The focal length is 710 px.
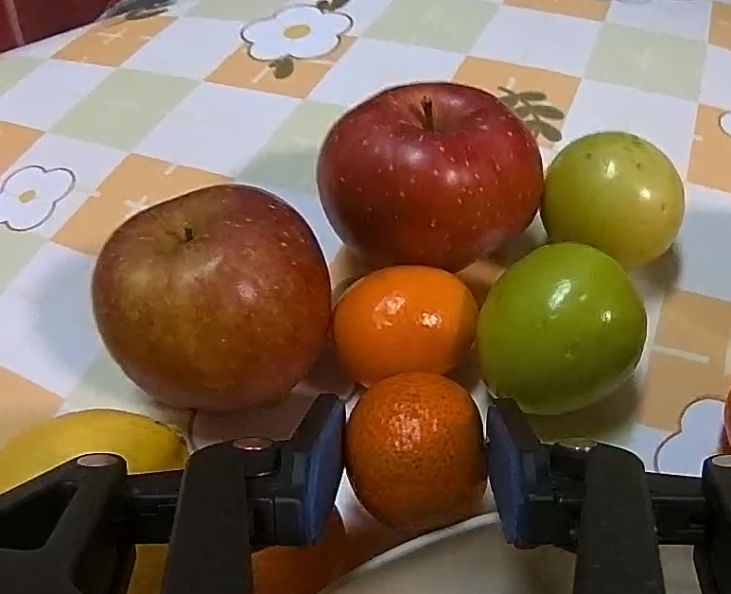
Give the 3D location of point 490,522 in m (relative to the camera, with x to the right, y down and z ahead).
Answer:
(0.028, 0.052, 0.154)

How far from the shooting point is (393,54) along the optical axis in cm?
32.2

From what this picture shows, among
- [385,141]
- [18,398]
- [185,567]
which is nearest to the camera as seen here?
[185,567]

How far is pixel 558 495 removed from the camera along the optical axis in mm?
105

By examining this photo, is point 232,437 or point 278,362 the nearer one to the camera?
point 278,362

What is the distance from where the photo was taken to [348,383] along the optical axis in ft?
0.704

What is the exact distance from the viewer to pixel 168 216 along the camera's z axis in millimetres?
187

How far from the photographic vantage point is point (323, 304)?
0.636 ft

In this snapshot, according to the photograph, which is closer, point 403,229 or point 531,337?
point 531,337

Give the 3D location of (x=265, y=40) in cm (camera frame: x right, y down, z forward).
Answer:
(-5.2, -12.9, 34.1)

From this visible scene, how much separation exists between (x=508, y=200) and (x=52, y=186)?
195 mm

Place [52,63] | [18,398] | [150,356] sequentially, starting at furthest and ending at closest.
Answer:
[52,63], [18,398], [150,356]

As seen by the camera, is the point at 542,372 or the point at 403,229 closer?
the point at 542,372

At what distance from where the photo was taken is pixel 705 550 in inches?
3.44

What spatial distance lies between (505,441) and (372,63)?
235 mm

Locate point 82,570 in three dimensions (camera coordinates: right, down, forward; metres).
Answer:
(-0.033, 0.032, 0.074)

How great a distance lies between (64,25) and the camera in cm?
87.1

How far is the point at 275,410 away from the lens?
8.24 inches

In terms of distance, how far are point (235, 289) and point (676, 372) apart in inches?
5.33

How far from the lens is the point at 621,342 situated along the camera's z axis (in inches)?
7.00

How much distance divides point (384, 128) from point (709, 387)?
0.128 metres

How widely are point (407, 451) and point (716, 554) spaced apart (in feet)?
0.236

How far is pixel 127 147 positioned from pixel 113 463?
0.222 m
